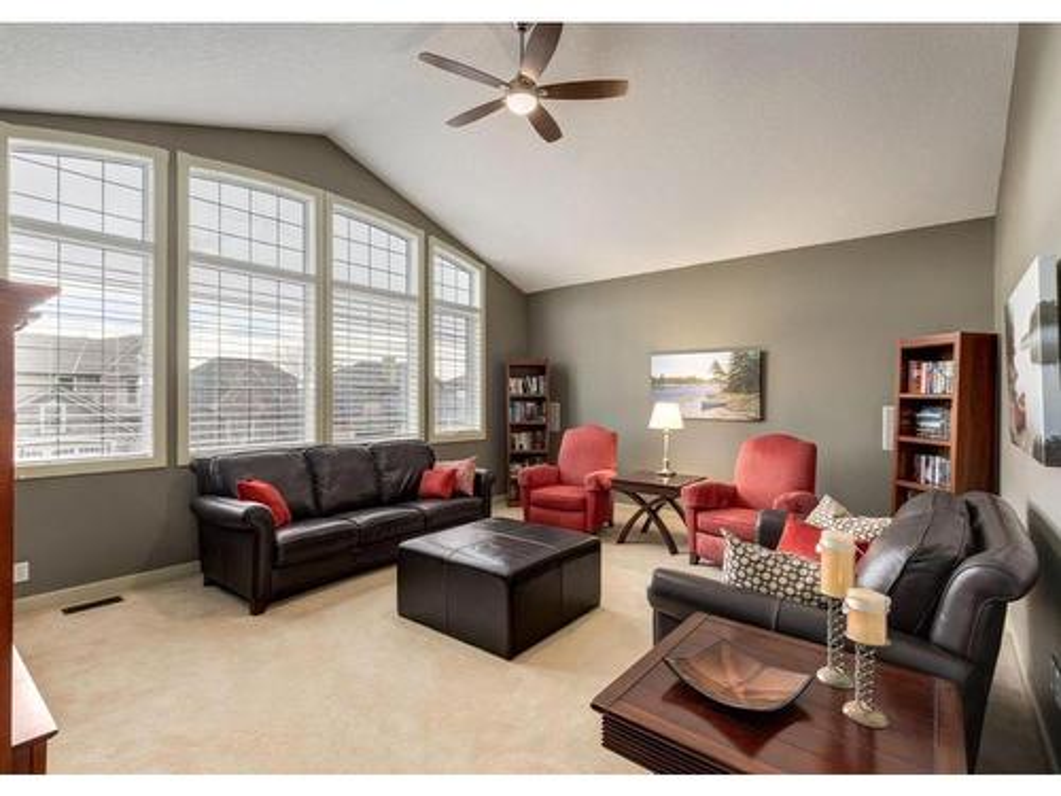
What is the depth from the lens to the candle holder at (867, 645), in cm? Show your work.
Edge pixels: (867, 588), (864, 726)
Physical size parallel to the image plane ≈ 33.0 cm
Size in pixels = √((867 - 864)² + (726 - 588)²) = 138 px
Focal length ≈ 520 px
Distance from the camera = focal length × physical size / size in pixels = 520 × 33.0 / 138 = 124.3 cm
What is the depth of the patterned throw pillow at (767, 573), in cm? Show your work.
Edge pixels: (722, 565), (824, 599)
Physical size parallel to the image plane ≈ 38.3 cm
Size in pixels = √((824 - 722)² + (599 - 565)²) = 108 px
Distance from the camera = focal length × physical size / size in pixels = 520 × 38.3 / 108 = 184.4 cm
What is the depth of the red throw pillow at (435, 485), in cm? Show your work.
Edge pixels: (420, 483), (457, 483)
Physical size parallel to the image plane ≈ 32.0 cm
Size in pixels = 457 - 420 = 37 px
Distance from the camera = focal length × physical size / size in pixels = 520 × 32.0 / 37 = 449.7 cm
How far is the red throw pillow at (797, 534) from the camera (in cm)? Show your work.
Edge pixels: (781, 531), (818, 542)
Physical size parallel to the image plane ≈ 18.6 cm
Size in pixels = √((818 - 781)² + (542 - 531)²) = 39 px
Distance from the camera = focal length × physical size / size in pixels = 520 × 18.6 / 39 = 248.0 cm
